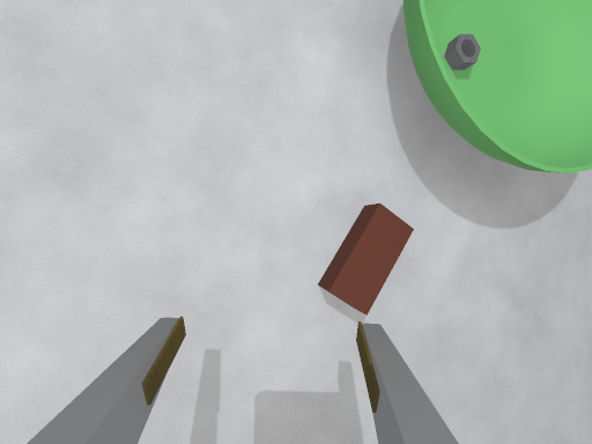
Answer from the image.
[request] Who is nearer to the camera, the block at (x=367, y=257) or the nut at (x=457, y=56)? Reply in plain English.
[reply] I'd say the block.
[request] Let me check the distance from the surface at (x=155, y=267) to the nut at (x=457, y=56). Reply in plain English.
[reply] Approximately 9.2 inches.
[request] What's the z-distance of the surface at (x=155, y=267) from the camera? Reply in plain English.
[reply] Estimated at 6.0 inches.
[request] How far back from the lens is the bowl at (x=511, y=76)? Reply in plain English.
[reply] Around 8.7 inches.
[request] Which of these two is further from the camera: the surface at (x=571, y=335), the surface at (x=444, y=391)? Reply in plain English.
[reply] The more distant is the surface at (x=571, y=335).
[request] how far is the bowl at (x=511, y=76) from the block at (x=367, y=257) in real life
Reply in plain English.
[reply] Looks like 7.4 inches.
